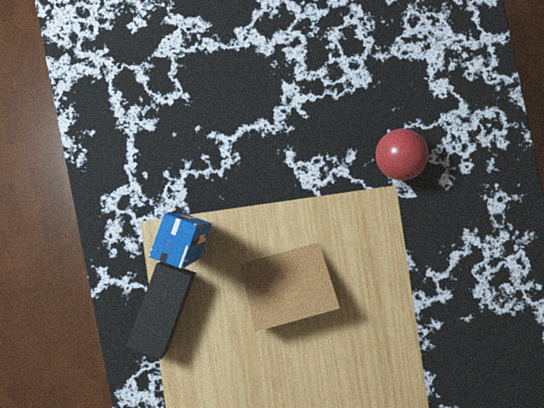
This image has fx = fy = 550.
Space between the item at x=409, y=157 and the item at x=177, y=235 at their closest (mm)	196
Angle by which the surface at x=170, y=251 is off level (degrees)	0
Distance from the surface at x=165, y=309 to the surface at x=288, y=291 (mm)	135
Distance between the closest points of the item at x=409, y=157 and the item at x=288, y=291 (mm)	106
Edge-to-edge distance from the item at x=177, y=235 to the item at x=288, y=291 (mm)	45
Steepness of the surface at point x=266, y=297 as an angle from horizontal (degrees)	30
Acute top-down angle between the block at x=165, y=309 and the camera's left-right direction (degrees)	70
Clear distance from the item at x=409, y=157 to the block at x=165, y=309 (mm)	236
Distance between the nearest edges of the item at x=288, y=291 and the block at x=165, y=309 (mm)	51
